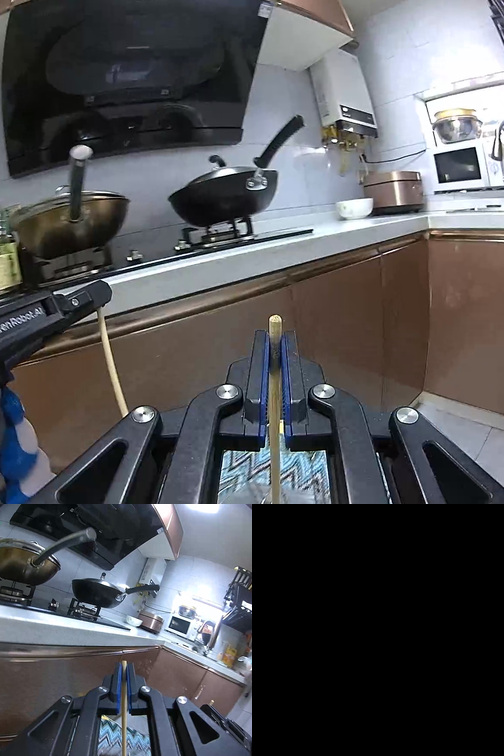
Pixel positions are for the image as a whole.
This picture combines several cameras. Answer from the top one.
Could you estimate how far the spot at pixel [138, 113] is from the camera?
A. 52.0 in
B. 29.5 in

B.

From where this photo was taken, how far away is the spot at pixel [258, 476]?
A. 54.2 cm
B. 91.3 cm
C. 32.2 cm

C.

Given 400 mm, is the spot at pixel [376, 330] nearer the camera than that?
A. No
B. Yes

A.

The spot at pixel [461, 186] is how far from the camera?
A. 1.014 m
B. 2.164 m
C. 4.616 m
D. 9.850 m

A.

